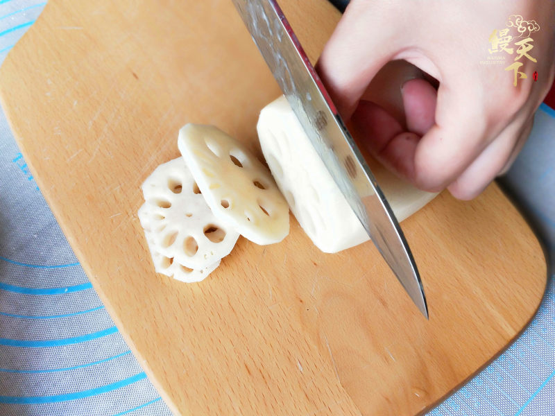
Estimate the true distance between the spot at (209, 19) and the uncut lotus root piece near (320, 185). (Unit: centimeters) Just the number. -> 11.4
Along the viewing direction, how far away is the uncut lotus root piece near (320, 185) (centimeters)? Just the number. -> 25.1
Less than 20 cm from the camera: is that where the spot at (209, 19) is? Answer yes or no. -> no
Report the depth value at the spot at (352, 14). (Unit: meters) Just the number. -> 0.230
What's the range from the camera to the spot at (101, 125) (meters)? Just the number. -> 0.296
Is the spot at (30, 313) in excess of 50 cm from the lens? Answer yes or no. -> no
